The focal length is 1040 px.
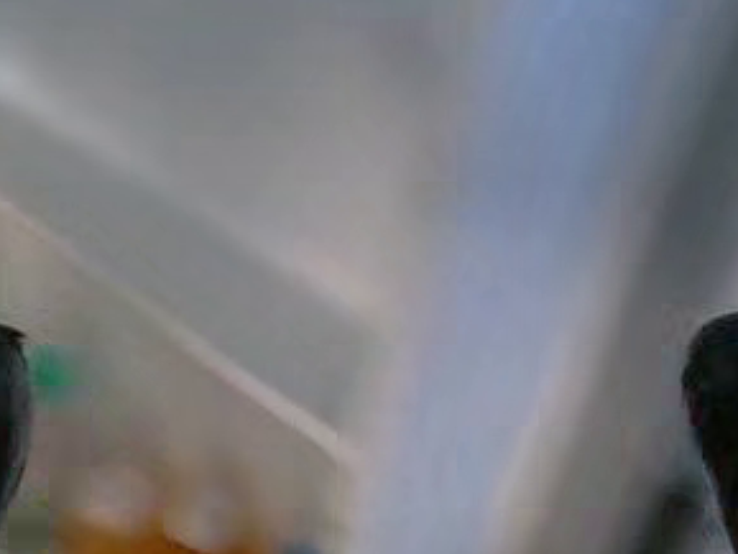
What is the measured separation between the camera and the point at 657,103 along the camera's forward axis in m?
0.263

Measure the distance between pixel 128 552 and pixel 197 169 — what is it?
0.630 feet

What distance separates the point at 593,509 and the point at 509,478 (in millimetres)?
42

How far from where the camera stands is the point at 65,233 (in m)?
0.407

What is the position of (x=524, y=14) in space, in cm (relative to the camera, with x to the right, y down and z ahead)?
(3.5, -6.0, 23.8)

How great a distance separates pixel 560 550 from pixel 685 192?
0.137 metres

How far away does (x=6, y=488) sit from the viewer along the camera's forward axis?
95 millimetres

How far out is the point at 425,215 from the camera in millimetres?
263

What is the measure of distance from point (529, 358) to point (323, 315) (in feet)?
0.336

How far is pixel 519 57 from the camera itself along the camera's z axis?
0.798 ft

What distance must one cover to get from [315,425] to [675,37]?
0.163m

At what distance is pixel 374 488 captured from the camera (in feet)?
1.003

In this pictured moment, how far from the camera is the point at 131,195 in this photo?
1.412 feet

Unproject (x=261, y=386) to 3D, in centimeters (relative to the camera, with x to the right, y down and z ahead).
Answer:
(-3.7, 3.7, 34.7)

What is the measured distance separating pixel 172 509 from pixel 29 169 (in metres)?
0.173

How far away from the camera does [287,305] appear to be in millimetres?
383

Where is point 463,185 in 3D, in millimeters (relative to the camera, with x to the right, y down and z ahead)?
(23, -23, 258)

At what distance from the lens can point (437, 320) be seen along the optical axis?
279mm
